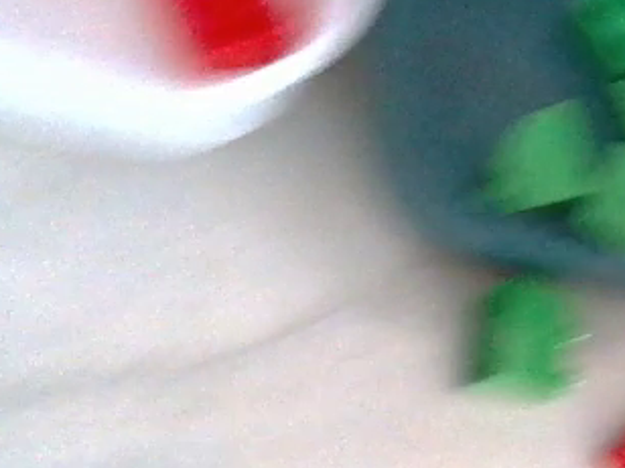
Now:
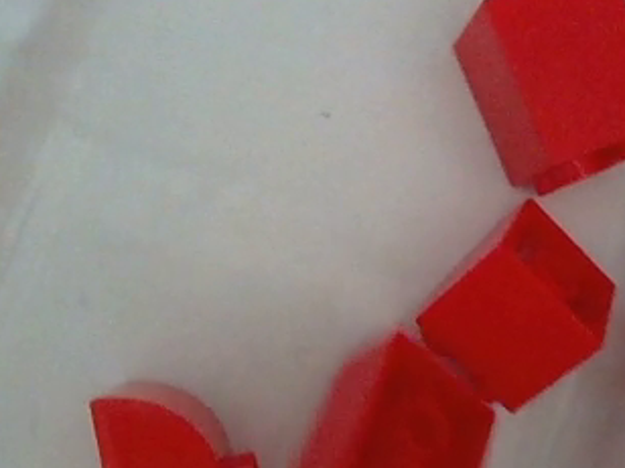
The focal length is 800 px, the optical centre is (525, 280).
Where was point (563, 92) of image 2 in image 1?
out of view
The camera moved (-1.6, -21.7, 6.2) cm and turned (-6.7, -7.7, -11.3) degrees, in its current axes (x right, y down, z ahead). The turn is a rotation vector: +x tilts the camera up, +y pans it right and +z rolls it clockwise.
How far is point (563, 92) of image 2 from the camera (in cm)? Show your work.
In image 1: out of view, so can't triangulate
Depth ≈ 17.2 cm
